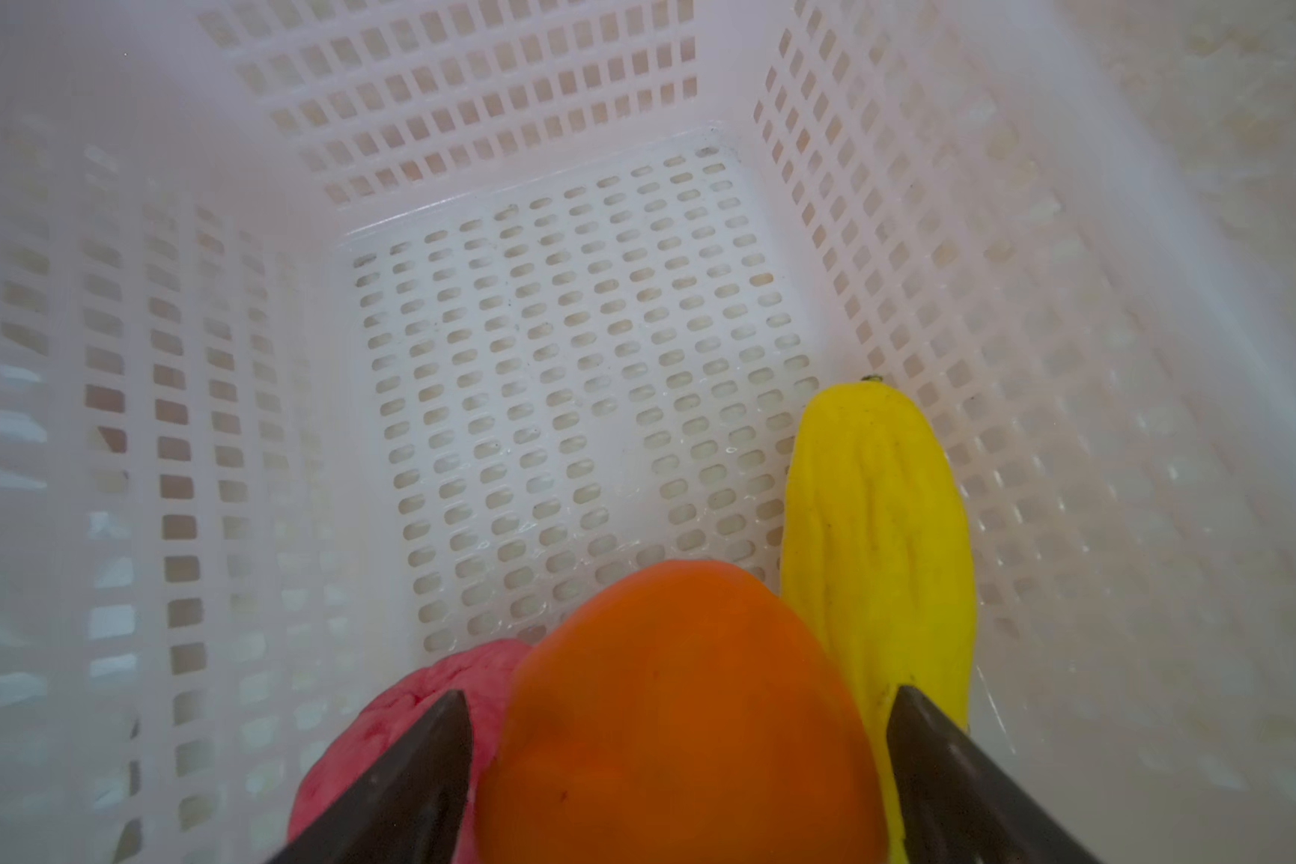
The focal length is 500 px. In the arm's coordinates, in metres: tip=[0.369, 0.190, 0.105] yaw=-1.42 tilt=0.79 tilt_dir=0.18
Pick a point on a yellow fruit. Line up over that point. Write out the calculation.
Yellow fruit: pixel (877, 569)
Spot straight below the gripper: (676, 663)
Offset right in the image ≈ 0.054 m
Offset up in the image ≈ 0.026 m
Image right, in the arm's axes = (cos(yaw), sin(yaw)) = (cos(-1.42), sin(-1.42)) = (0.150, -0.989)
Image up, in the arm's axes = (-sin(yaw), cos(yaw)) = (0.989, 0.150)
Move = offset right × image right + offset up × image up = 0.054 × (0.150, -0.989) + 0.026 × (0.989, 0.150) = (0.034, -0.050) m
Goal = tip + move = (0.369, 0.190) + (0.034, -0.050) = (0.403, 0.140) m
Distance to move = √(0.034² + (-0.050)²) = 0.060 m
Lined up already (within 0.02 m)? 0.060 ≥ 0.02, so no
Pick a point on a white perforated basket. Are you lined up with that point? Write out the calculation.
White perforated basket: pixel (418, 288)
Spot straight below the gripper: (676, 663)
Offset right in the image ≈ -0.110 m
Offset up in the image ≈ 0.139 m
Image right, in the arm's axes = (cos(yaw), sin(yaw)) = (cos(-1.42), sin(-1.42)) = (0.150, -0.989)
Image up, in the arm's axes = (-sin(yaw), cos(yaw)) = (0.989, 0.150)
Move = offset right × image right + offset up × image up = -0.110 × (0.150, -0.989) + 0.139 × (0.989, 0.150) = (0.121, 0.130) m
Goal = tip + move = (0.369, 0.190) + (0.121, 0.130) = (0.490, 0.320) m
Distance to move = √(0.121² + 0.130²) = 0.178 m
Lined up (within 0.02 m)? 0.178 ≥ 0.02, so no
